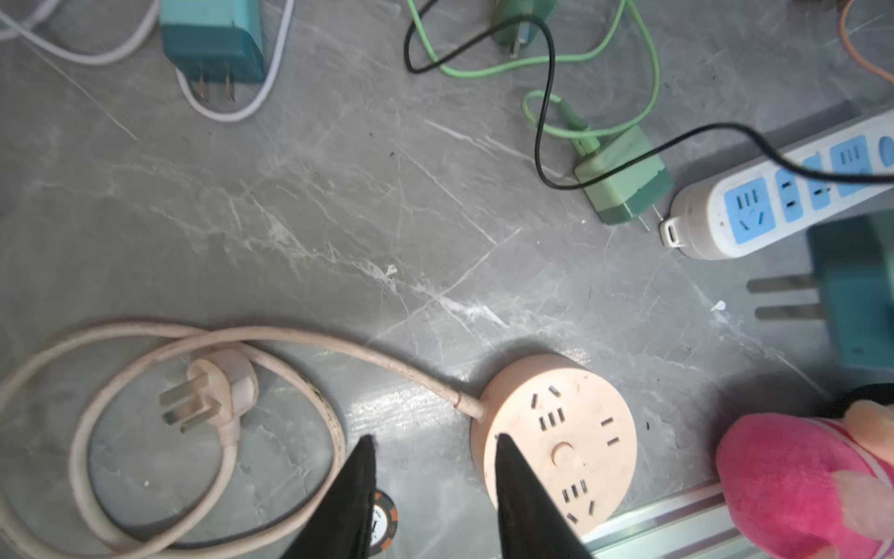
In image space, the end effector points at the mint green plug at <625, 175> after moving up.
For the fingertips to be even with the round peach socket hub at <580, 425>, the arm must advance 2.7 inches.
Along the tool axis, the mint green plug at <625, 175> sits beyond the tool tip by 5.4 inches.
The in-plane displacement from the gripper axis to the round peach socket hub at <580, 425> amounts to 3.4 inches right and 3.0 inches down.
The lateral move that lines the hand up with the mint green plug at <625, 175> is 4.6 inches right.
